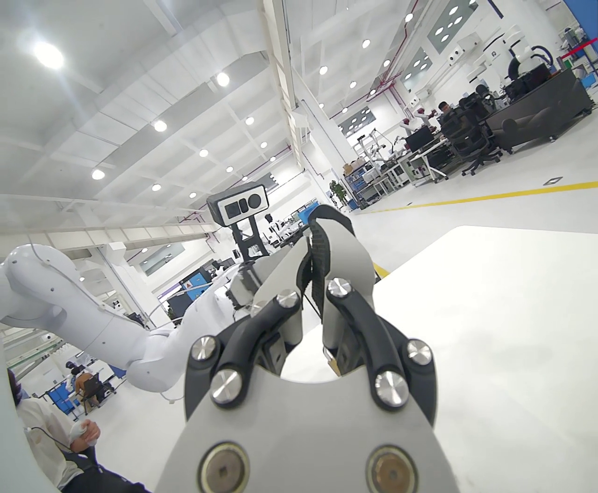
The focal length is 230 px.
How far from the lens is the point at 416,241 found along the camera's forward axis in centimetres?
264.6

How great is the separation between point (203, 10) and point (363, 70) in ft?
16.757

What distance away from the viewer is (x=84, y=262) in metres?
5.225

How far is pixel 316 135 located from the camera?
19.501 ft

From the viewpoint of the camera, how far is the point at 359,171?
21.128 ft

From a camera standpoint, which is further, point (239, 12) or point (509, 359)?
point (239, 12)

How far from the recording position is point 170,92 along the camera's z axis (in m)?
3.406

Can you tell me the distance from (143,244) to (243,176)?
11.806 feet

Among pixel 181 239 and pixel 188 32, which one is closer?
pixel 188 32

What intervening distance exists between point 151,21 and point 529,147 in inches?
202.80

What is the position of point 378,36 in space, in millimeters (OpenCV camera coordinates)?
(1884, -4859, 5200)

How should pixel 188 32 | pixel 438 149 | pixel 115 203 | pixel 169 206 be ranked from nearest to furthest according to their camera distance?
pixel 188 32, pixel 438 149, pixel 115 203, pixel 169 206

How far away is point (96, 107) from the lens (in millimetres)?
2979

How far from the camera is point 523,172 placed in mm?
2318

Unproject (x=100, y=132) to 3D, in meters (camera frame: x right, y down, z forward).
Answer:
(-3.170, -1.639, 3.315)

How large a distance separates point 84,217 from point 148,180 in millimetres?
1611

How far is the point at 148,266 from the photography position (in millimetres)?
6580
